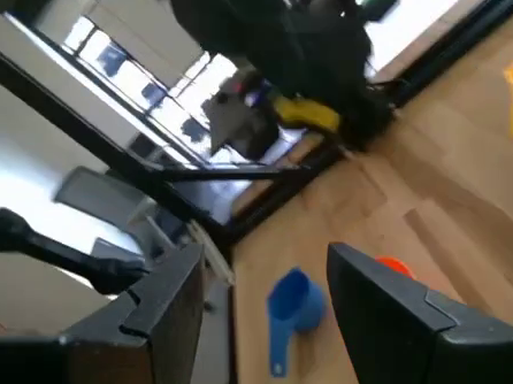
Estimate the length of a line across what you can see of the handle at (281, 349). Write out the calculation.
Actual span ~ 6.3 cm
Opposite edges: (281, 322), (281, 376)
Apparent span = 376 - 322 = 54 px
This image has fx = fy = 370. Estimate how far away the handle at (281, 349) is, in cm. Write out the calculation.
Distance = focal length * actual span / apparent span = 370 * 6.3 / 54 = 43.2 cm
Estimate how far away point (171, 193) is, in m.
0.724
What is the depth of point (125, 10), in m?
2.764
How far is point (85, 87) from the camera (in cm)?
327.0
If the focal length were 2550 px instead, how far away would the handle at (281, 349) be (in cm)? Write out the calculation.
Distance = focal length * actual span / apparent span = 2550 * 6.3 / 54 = 297.5 cm
